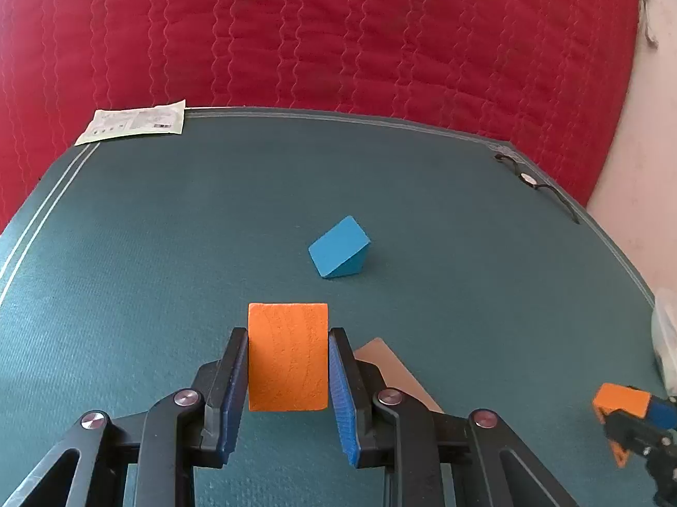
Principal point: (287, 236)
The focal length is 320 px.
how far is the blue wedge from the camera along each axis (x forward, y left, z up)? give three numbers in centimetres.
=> (20.6, -3.0, 0.4)
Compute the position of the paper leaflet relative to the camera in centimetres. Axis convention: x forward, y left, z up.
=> (35.0, 20.1, 16.2)
